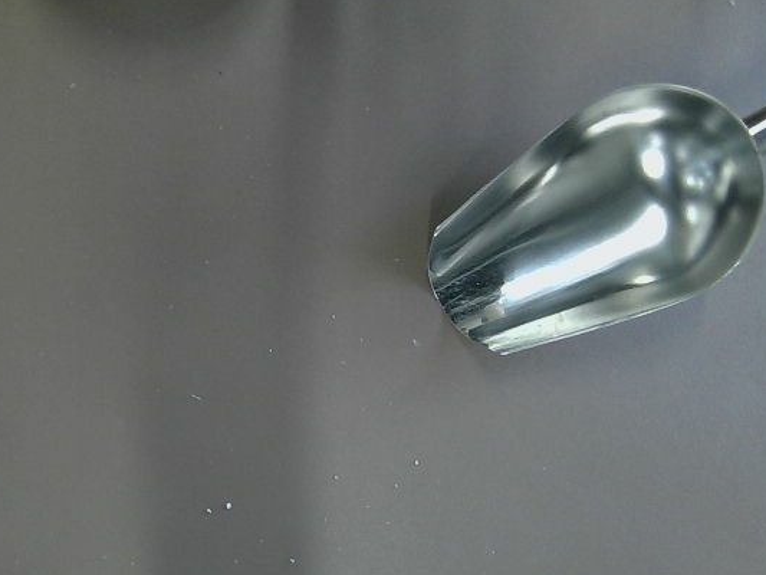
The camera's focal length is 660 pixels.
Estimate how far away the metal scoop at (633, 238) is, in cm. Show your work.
Real size ≈ 9.9 cm
Endpoints: (565, 122), (673, 305)
Size in pixels = √((673 − 565)² + (305 − 122)²) = 212 px
Depth = focal length × real size ÷ size in pixels = 660 × 9.9 ÷ 212 = 30.8 cm
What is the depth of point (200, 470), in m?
0.35
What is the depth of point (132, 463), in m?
0.36
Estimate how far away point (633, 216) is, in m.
0.30
